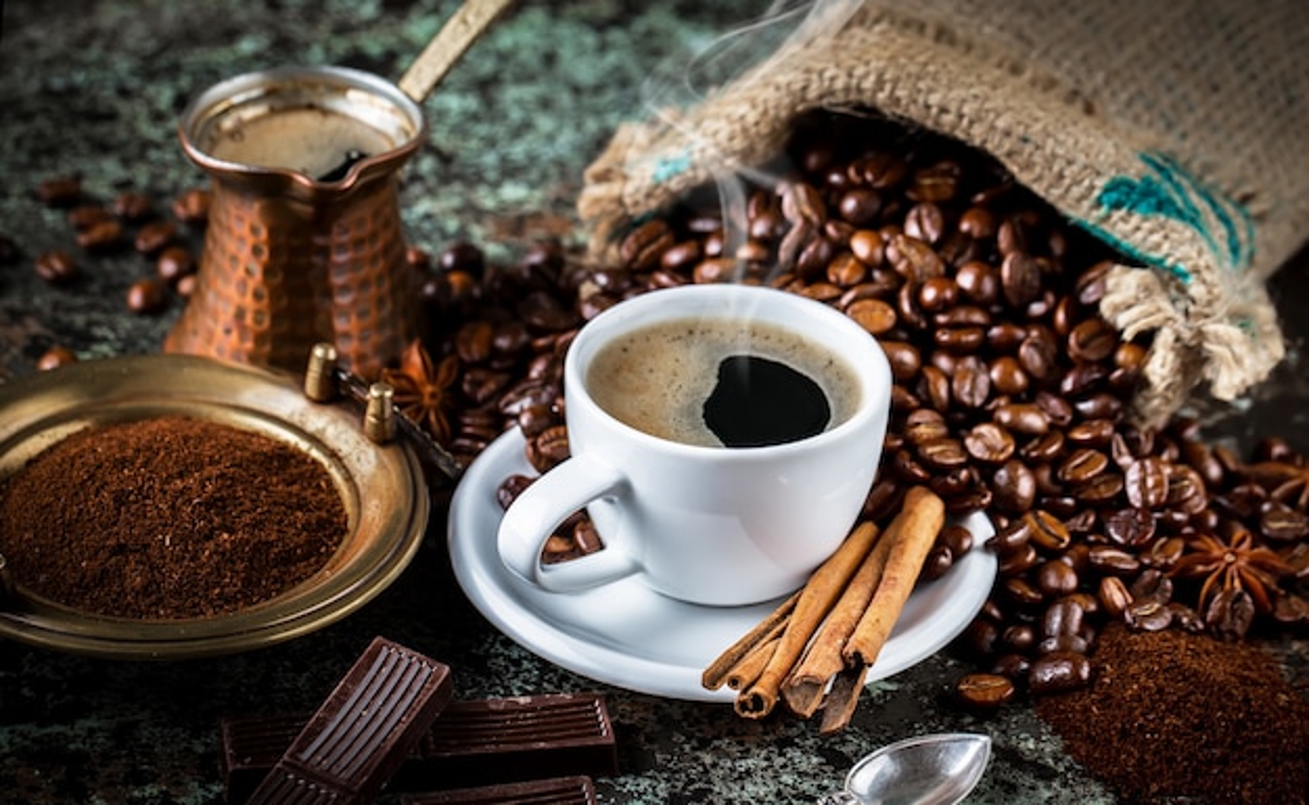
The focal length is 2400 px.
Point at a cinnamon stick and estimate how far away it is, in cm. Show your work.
Location: (806, 619)
Endpoints: (745, 716), (868, 523)
Size in pixels = sqrt((868 - 745)^2 + (716 - 523)^2) = 229 px
Actual size ≈ 5.2 cm
Distance = focal length * actual size / size in pixels = 2400 * 5.2 / 229 = 54.5 cm
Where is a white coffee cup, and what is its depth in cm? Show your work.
Location: (703, 486)
Endpoints: (507, 561), (887, 385)
Size in pixels = sqrt((887 - 507)^2 + (561 - 385)^2) = 419 px
Actual size ≈ 9.3 cm
Distance = focal length * actual size / size in pixels = 2400 * 9.3 / 419 = 53.3 cm
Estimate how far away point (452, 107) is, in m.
0.833
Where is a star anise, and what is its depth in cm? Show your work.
Location: (1232, 567)
Endpoints: (1178, 559), (1280, 578)
Size in pixels = sqrt((1280 - 1178)^2 + (578 - 559)^2) = 104 px
Actual size ≈ 2.6 cm
Distance = focal length * actual size / size in pixels = 2400 * 2.6 / 104 = 60.0 cm
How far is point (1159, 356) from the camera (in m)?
0.607
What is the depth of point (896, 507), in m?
0.579
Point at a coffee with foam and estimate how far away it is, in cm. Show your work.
Location: (722, 383)
Endpoints: (588, 375), (858, 392)
Size in pixels = sqrt((858 - 588)^2 + (392 - 375)^2) = 271 px
Actual size ≈ 6.3 cm
Distance = focal length * actual size / size in pixels = 2400 * 6.3 / 271 = 55.8 cm
